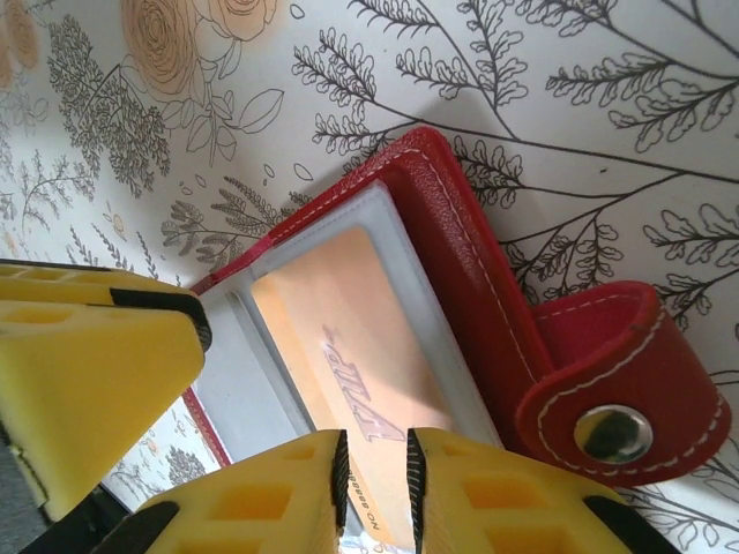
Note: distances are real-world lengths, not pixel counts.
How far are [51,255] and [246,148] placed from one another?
20.5cm

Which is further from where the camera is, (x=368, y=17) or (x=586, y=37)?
(x=368, y=17)

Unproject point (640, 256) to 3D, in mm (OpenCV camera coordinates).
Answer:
(46, -3, 77)

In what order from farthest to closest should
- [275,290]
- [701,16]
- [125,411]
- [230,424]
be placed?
[230,424]
[275,290]
[125,411]
[701,16]

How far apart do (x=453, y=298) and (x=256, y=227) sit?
0.242 ft

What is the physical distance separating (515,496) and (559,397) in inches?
0.70

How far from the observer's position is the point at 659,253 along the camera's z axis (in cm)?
7.5

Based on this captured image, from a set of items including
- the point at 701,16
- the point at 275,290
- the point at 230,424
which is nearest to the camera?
the point at 701,16

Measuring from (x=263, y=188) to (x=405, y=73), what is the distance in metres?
0.056

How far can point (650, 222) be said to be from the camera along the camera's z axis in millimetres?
74

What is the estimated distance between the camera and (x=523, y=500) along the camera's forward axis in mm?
68

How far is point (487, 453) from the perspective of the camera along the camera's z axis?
7.6 centimetres

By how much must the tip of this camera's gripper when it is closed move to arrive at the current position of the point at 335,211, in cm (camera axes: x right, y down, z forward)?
(-0.9, -5.0, 0.4)

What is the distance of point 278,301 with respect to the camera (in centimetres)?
12.0

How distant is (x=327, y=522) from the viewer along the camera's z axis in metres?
0.061

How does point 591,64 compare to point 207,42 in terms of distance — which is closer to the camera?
point 591,64

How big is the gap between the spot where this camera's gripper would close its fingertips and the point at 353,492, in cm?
4.6

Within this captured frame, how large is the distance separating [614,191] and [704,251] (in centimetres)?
1.7

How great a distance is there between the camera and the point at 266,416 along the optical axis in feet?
0.521

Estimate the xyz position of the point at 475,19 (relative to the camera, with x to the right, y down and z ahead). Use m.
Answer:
(0.018, -0.046, 0.080)

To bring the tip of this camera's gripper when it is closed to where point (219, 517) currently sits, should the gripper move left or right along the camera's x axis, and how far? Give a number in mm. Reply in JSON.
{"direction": "left", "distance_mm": 22}

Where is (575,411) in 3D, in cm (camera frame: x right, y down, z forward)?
(3.4, 2.3, 7.5)

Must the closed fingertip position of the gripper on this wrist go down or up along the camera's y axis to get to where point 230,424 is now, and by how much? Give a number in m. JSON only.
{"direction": "down", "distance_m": 0.024}

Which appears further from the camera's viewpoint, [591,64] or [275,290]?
[275,290]

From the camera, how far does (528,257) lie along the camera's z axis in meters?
0.089

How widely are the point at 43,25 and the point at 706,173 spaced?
0.745 ft

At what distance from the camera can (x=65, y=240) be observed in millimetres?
239
